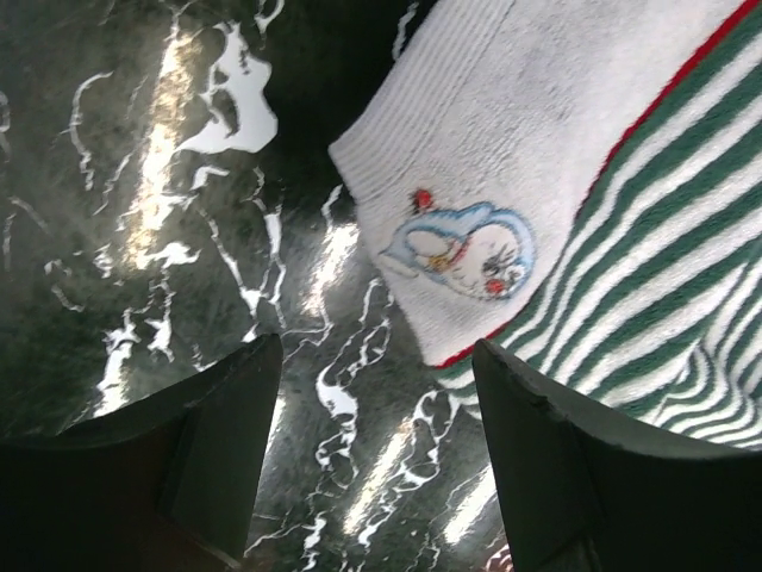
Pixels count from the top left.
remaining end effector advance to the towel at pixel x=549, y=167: 3.9 centimetres
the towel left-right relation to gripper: right
